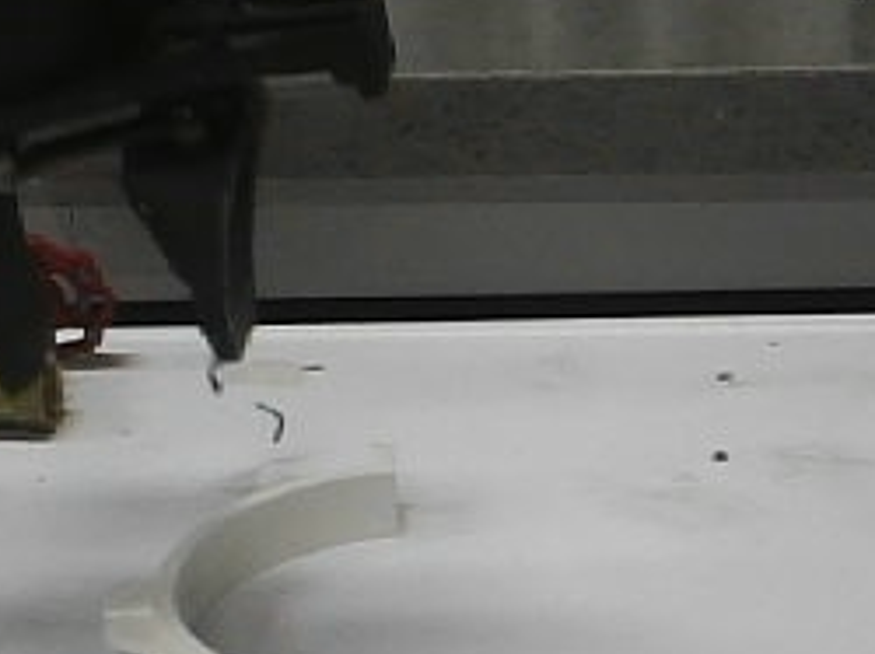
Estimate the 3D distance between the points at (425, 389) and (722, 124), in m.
0.14
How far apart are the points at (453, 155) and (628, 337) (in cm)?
9.3
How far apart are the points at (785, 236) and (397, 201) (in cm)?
14.8
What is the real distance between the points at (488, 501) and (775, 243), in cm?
19.2
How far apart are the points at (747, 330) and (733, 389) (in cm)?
5.5
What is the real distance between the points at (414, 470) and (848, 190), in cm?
21.1
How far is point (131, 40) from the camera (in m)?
0.37
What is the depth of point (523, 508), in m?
0.52
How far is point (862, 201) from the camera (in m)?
0.65
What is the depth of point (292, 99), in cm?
61.8
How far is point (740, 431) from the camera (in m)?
0.57
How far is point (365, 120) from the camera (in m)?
0.62
